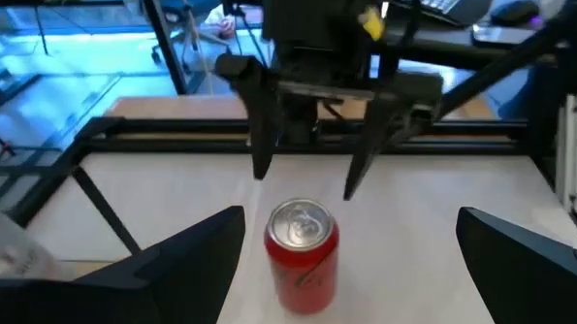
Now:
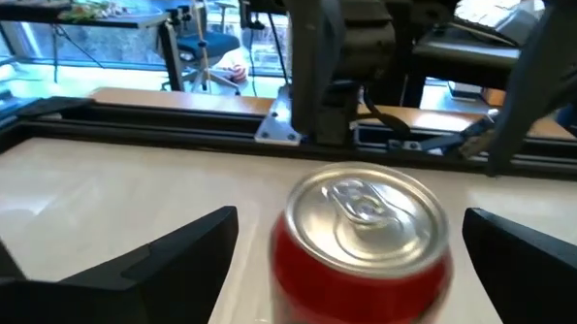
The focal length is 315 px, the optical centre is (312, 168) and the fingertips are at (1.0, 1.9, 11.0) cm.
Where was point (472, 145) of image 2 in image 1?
[399, 136]
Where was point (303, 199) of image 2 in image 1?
[276, 217]
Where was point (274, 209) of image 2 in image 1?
[267, 192]
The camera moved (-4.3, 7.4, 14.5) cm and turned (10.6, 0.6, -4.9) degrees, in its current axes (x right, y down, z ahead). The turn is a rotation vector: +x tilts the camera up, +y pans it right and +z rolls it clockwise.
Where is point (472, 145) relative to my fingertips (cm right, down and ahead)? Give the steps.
Same point in image 1: (399, 136)
Lens distortion: small
Corrected for the turn = (399, 136) rotated by (-10.6, -0.6, 4.9) degrees = (395, 202)
Shift in x = 395 - 472 = -77 px
Pixels from centre = 395 - 312 = 83 px
Depth = (focal length * move right - pixels from centre * move ahead) / shift = (315 * (-4.3) - 83 * 14.5) / (-77) = (-1354.5 - 1203.5) / (-77) = -2558 / (-77) = 33.2 cm
Right of the camera: about 17.1 cm
Down from the camera: about -2.4 cm
From the fingertips = (right, down, depth) - fingertips = (17.1, -2.4, 33.2) - (1.0, 1.9, 11.0) = (16.1, -4.3, 22.2) cm
Would the fingertips close on that exact spot? no
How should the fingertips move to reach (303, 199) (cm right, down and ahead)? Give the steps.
Same point in image 1: (276, 217)
Lens distortion: small
Corrected for the turn = (276, 217) rotated by (-10.6, -0.6, 4.9) degrees = (264, 276)
Shift in y = 276 - 199 = 77 px
Pixels from centre = 276 - 168 = 108 px
Depth = (focal length * move down - pixels from centre * move ahead) / shift = (315 * 7.4 - 108 * 14.5) / 77 = (2331 - 1566) / 77 = 765 / 77 = 9.9 cm
Right of the camera = (x - centre x) * depth / focal length = (303 - 312) * 9.9 / 315 = -0.3 cm
Down from the camera = (y - centre y) * depth / focal length = (199 - 168) * 9.9 / 315 = 1.0 cm
From the fingertips = (right, down, depth) - fingertips = (-0.3, 1.0, 9.9) - (1.0, 1.9, 11.0) = (-1.3, -0.9, -1.1) cm
Would the fingertips close on that exact spot? maybe
